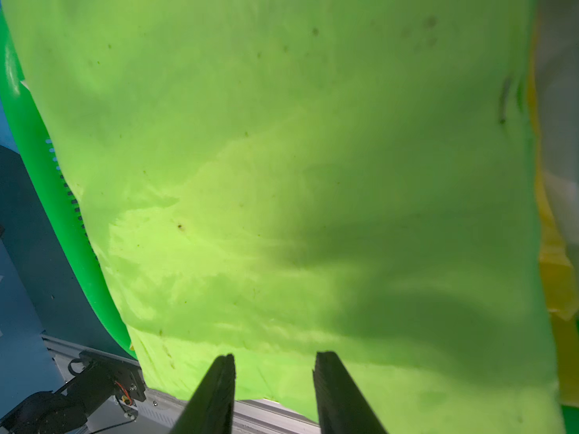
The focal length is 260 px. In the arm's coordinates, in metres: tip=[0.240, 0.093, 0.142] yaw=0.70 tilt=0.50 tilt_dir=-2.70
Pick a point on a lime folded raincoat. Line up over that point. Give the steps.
Lime folded raincoat: at (299, 184)
Going straight down, the gripper lands at: (302, 342)
Offset right in the picture ≈ -0.005 m
Offset up in the picture ≈ 0.062 m
Picture right, in the arm's axes = (cos(yaw), sin(yaw)) = (cos(0.70), sin(0.70)) = (0.765, 0.644)
Picture up, in the arm's axes = (-sin(yaw), cos(yaw)) = (-0.644, 0.765)
Move = offset right × picture right + offset up × picture up = -0.005 × (0.765, 0.644) + 0.062 × (-0.644, 0.765) = (-0.044, 0.044) m
Target = tip + move = (0.240, 0.093) + (-0.044, 0.044) = (0.196, 0.137) m
Length of the move = √((-0.044)² + 0.044²) = 0.062 m
Lined up before the move (within 0.02 m)? 0.062 ≥ 0.02, so no
